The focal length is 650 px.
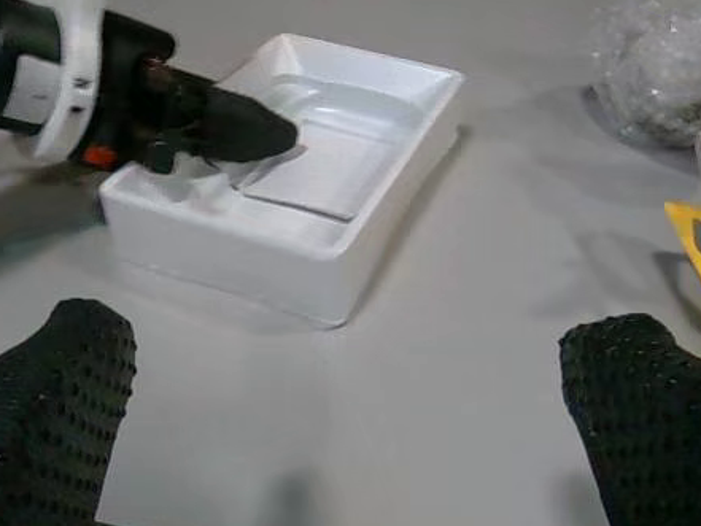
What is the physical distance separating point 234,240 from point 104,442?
14.6 cm

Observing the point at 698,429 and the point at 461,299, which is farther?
the point at 461,299

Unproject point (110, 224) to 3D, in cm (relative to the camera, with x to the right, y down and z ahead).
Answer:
(-9.5, -1.5, 24.9)

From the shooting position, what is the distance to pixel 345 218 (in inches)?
10.84

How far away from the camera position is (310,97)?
1.106 ft

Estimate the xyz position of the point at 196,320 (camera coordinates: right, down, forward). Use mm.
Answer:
(-57, 21, 234)

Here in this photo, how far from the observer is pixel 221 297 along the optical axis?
0.243 metres

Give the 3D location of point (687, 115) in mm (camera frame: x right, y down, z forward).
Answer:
(148, -65, 294)

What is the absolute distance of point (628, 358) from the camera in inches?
3.39

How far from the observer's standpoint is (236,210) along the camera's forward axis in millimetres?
281

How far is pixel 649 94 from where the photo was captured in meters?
0.304

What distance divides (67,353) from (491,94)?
33.5cm

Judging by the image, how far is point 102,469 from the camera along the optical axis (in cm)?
8.2

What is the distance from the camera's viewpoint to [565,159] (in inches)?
12.58

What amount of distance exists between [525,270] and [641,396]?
17.9 cm

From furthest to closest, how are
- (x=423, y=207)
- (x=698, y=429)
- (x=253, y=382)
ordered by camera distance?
(x=423, y=207), (x=253, y=382), (x=698, y=429)

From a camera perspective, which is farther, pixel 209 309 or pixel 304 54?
pixel 304 54

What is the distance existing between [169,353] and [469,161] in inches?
6.88

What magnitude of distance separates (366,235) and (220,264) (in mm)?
55

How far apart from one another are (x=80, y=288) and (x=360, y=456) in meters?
0.129

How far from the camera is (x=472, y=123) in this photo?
347 mm

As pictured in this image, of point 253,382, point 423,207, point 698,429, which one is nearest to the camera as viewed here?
point 698,429
